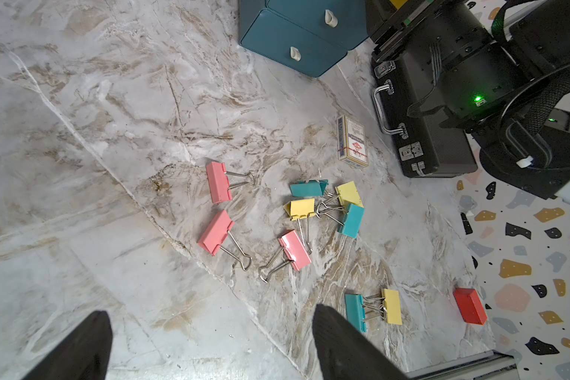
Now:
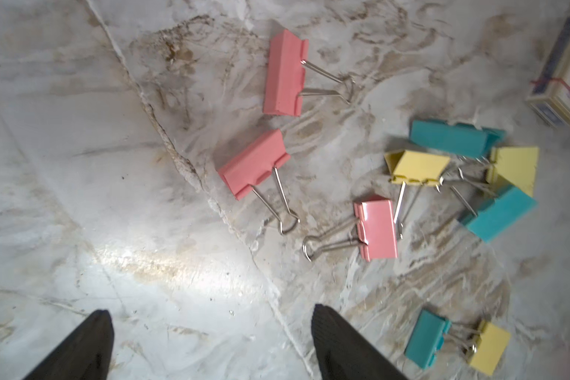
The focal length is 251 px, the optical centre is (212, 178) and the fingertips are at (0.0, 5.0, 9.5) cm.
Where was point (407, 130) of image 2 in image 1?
[289, 191]
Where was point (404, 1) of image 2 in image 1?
[262, 132]
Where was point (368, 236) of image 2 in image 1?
[293, 255]
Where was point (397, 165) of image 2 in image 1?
[290, 210]
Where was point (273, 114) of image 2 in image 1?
[218, 202]
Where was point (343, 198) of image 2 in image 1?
[270, 237]
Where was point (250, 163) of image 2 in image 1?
[214, 232]
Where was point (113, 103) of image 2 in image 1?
[131, 221]
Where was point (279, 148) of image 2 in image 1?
[227, 219]
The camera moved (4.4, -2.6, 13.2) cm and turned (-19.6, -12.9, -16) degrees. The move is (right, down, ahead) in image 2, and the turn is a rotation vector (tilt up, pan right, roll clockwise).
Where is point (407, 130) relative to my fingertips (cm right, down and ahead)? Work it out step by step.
Same point in image 1: (289, 191)
Lens distortion: small
Without the rotation = (289, 191) rotated by (19.6, 12.9, 16) degrees = (365, 133)
Parallax in x = 365 - 407 = -42 px
Pixels from centre = 365 - 212 = 153 px
Depth = (focal length × move right - pixels from centre × move ahead) / parallax = (251 × 4.4 - 153 × 13.2) / (-42) = (1104.4 - 2019.6) / (-42) = -915.2 / (-42) = 21.8 cm
Right of the camera ≈ 16.9 cm
Down from the camera ≈ -3.9 cm
From the fingertips = (right, down, depth) - fingertips = (16.9, -3.9, 21.8) - (0.0, 5.0, 9.5) = (16.9, -8.9, 12.3) cm
Would the fingertips close on that exact spot? no
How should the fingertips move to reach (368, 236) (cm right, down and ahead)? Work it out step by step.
Same point in image 1: (293, 255)
Lens distortion: small, but non-square pixels can throw off triangulation
Depth by eye ≈ 21.8 cm
Right of the camera ≈ 13.6 cm
Down from the camera ≈ 4.7 cm
From the fingertips = (right, down, depth) - fingertips = (13.6, 4.7, 21.8) - (0.0, 5.0, 9.5) = (13.6, -0.3, 12.3) cm
Would the fingertips close on that exact spot? no
